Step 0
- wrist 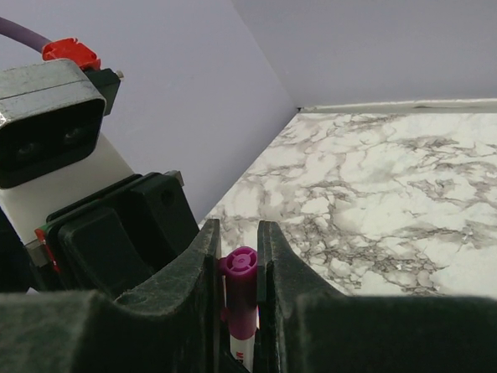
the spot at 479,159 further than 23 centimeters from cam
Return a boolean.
true
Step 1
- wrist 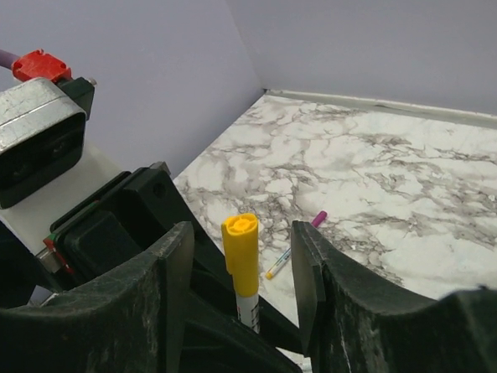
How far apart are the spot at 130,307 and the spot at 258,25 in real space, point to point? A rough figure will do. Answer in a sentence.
It comes to 87 centimeters.
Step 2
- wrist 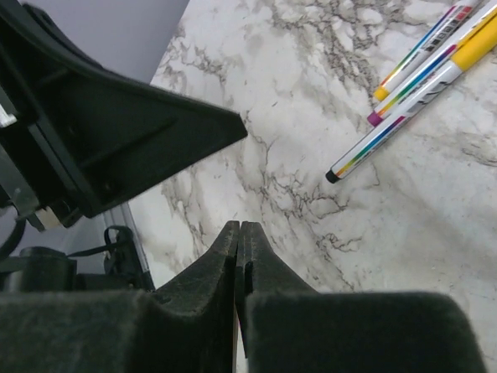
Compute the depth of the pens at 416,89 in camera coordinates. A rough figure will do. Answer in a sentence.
It's 20 centimeters away.
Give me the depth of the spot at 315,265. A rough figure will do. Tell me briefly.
Roughly 25 centimeters from the viewpoint.
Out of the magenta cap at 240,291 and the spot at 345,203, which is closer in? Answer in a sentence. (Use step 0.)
The nearer one is the magenta cap at 240,291.
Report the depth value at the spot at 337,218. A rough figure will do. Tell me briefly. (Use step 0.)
58 centimeters.
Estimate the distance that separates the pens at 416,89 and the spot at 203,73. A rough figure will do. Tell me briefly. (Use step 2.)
Roughly 27 centimeters.
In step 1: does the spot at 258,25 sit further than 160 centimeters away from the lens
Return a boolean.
false
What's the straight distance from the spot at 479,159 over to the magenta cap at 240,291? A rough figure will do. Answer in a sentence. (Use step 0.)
They're about 51 centimeters apart.
